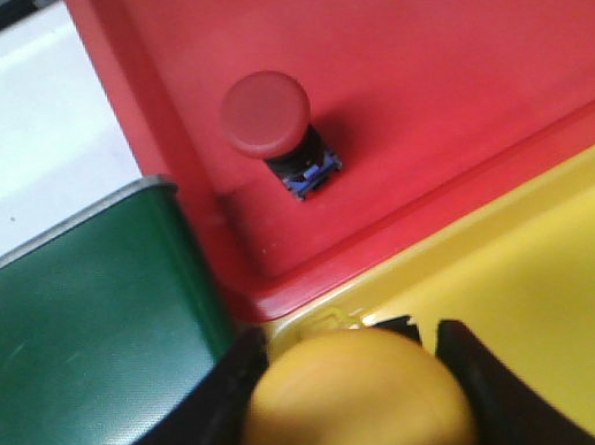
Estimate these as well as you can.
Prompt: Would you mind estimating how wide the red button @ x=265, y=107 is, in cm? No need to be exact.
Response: Something like 4 centimeters.

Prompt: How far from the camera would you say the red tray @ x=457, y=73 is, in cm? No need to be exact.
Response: Around 31 centimeters.

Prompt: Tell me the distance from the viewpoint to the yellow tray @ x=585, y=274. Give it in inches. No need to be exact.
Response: 11 inches, roughly.

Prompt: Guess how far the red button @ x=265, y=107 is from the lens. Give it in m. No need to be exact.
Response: The red button @ x=265, y=107 sits about 0.23 meters away.

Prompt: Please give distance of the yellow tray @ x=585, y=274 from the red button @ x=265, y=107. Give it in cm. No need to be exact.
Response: Roughly 17 centimeters in a straight line.

